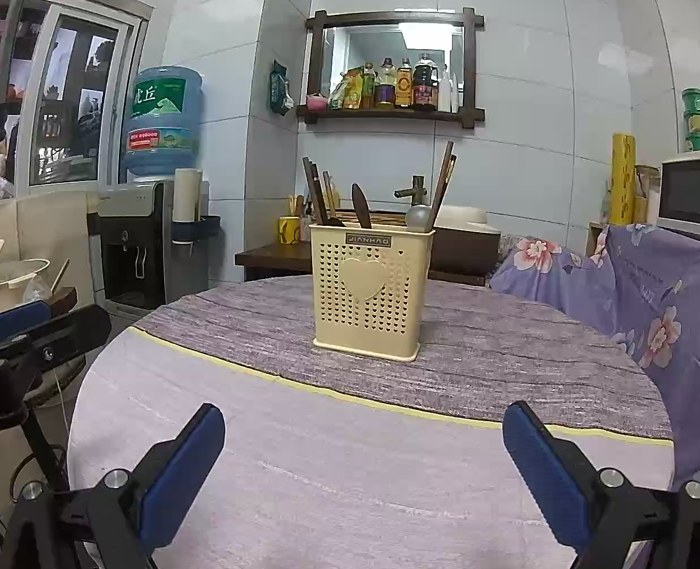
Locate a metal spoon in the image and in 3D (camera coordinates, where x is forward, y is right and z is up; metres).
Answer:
(418, 217), at (0.427, 0.085, 0.085)

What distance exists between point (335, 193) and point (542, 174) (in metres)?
0.876

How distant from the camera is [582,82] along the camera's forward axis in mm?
1058

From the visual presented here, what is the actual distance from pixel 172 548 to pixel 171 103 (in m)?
1.194

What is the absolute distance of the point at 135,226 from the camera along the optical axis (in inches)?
37.58

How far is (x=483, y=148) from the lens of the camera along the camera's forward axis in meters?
1.267

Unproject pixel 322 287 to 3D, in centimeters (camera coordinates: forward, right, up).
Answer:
(42.6, -3.4, -0.4)

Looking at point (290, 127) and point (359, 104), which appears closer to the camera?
point (359, 104)

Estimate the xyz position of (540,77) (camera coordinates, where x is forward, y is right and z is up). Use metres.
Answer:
(1.115, 0.783, 0.892)

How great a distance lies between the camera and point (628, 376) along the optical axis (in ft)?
1.122

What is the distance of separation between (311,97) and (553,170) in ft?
3.420

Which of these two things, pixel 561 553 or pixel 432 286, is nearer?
pixel 561 553

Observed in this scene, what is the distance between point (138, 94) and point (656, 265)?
1.674 meters

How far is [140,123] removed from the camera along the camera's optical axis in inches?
35.91

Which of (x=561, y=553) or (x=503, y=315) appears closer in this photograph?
(x=561, y=553)

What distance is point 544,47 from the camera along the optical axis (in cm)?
106.8

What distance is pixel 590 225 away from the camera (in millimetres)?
1190

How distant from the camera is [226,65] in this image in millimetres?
1048
